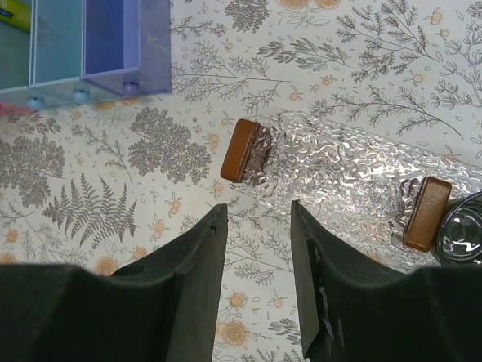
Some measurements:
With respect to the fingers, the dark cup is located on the right.
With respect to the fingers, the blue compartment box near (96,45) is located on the left.
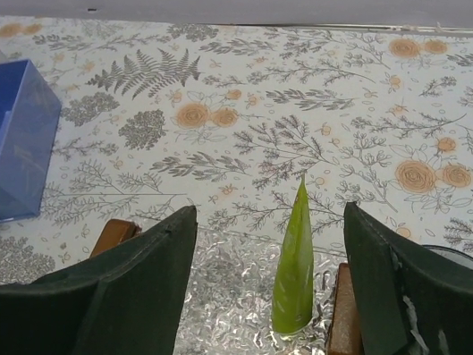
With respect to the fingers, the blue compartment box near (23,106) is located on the left.
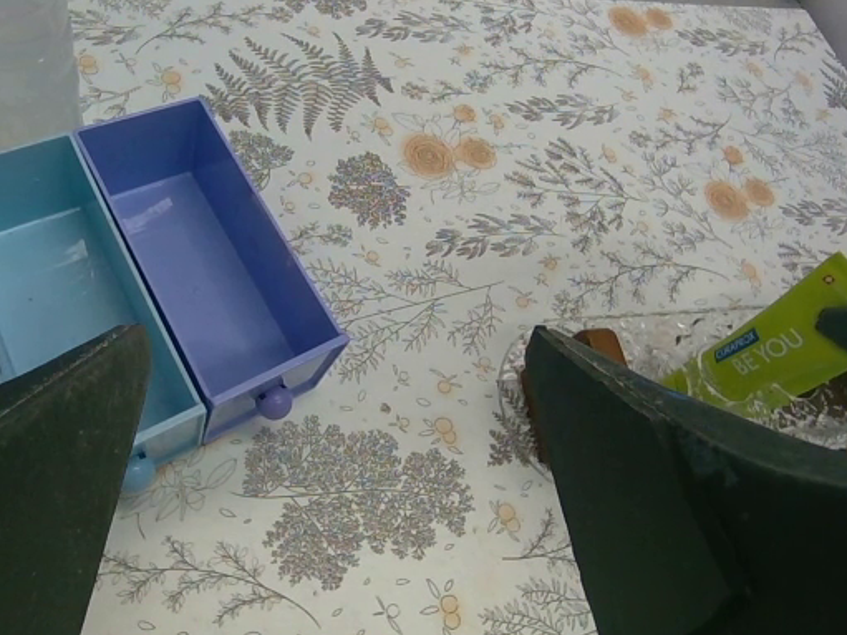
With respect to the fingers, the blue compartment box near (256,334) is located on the left.
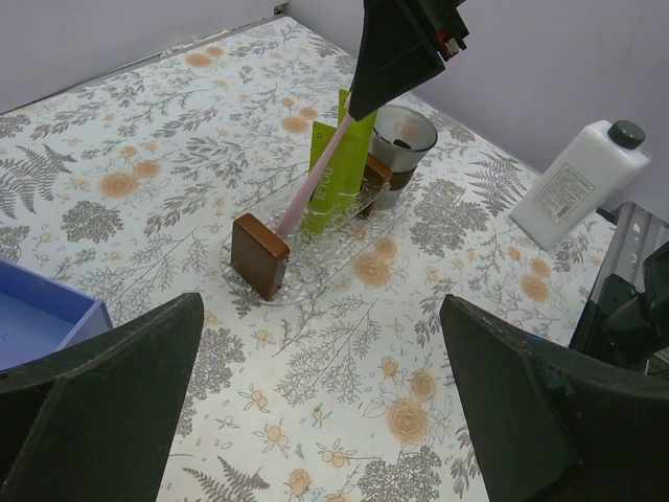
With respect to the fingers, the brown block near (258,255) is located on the left.
